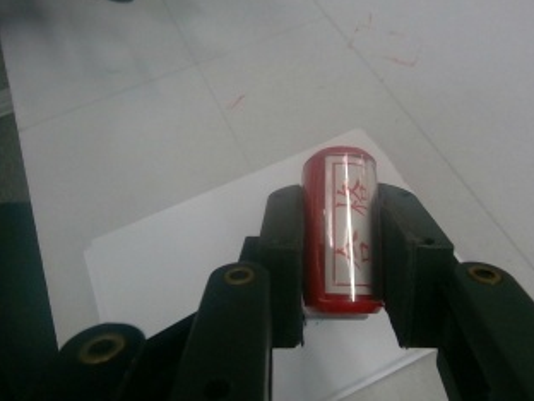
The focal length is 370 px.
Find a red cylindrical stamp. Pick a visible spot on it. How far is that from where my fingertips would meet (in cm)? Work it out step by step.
Where the fingertips would meet: pixel (335, 216), depth ~ 11.2 cm
Red cylindrical stamp: pixel (339, 170), depth ~ 9.7 cm
Forward = object depth - fingertip depth = 9.7 - 11.2 = -1.5 cm
Right of the fingertips ~ 0.0 cm
Down from the fingertips ~ -1.3 cm
Distance = sqrt(forward**2 + right**2 + down**2) = sqrt((-1.5)**2 + 0.0**2 + (-1.3)**2) = 2.0 cm
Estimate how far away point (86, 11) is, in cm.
24.9
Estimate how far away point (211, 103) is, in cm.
21.2
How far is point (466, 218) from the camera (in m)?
0.178
